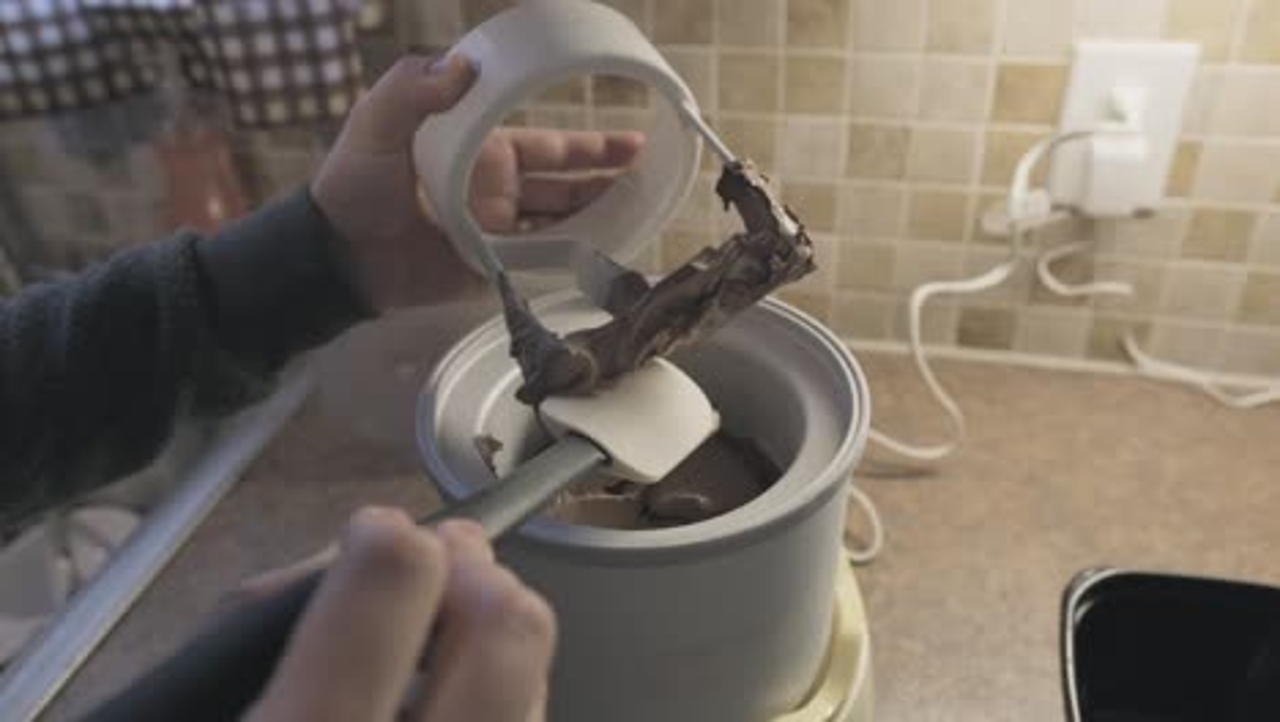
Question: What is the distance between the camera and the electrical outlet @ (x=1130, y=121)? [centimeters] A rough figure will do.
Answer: 93 cm

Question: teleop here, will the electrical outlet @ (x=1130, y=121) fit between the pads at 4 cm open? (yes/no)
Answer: No

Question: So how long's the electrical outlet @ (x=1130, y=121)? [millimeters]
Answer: 112 mm

